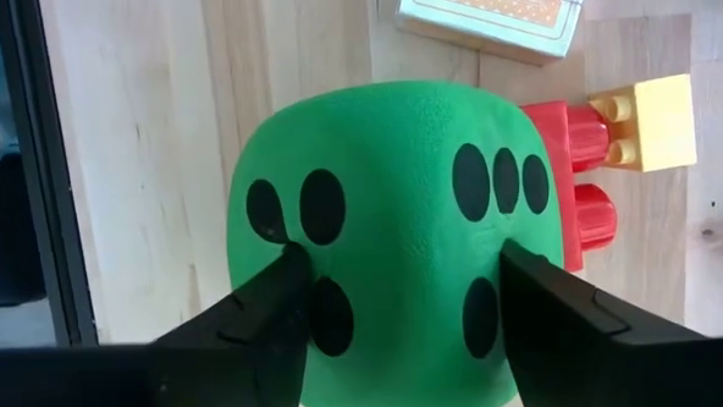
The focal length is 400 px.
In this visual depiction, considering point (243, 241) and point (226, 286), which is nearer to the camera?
point (243, 241)

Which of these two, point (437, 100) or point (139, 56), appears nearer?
point (437, 100)

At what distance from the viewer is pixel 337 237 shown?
90 millimetres

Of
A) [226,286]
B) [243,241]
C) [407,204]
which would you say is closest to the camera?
[407,204]

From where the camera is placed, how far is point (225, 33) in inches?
5.66

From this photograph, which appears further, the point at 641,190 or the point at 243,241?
the point at 641,190

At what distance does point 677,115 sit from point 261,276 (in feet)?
0.42

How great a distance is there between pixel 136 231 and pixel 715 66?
0.23 metres

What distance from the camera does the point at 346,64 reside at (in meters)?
0.14

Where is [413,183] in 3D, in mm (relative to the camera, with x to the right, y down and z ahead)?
(11, -4, 84)

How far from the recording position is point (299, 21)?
14.2 cm

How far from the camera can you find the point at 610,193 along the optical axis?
0.15 metres

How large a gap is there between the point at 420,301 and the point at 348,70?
94mm

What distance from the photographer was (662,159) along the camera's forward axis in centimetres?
12.1

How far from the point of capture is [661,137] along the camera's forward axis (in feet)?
0.39

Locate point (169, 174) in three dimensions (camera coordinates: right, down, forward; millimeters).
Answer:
(-75, -11, 156)

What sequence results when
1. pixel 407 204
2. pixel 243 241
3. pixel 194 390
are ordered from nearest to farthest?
pixel 194 390 → pixel 407 204 → pixel 243 241

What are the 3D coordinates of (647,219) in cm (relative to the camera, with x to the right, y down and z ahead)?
(11.2, 0.6, 15.1)

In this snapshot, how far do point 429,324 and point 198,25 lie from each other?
13.0 centimetres

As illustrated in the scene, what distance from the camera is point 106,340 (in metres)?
0.17

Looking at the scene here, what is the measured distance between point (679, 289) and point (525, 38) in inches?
4.69

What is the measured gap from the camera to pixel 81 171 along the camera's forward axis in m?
0.16
